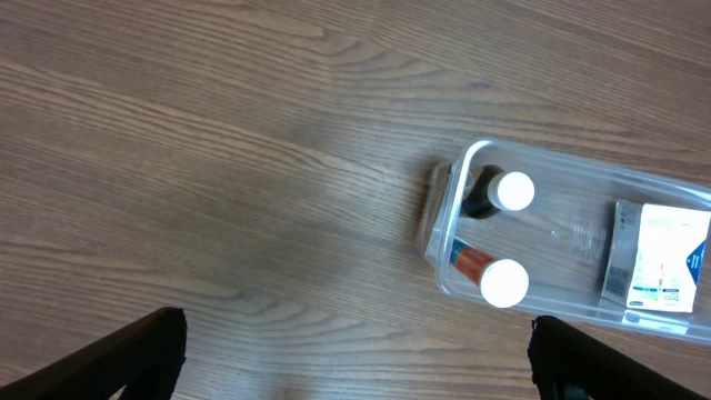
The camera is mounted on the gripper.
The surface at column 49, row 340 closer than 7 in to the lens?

No

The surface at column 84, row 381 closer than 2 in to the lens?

No

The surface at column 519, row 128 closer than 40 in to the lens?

Yes

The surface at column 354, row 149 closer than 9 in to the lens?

No

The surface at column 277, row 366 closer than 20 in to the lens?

Yes

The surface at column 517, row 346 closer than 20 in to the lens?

Yes

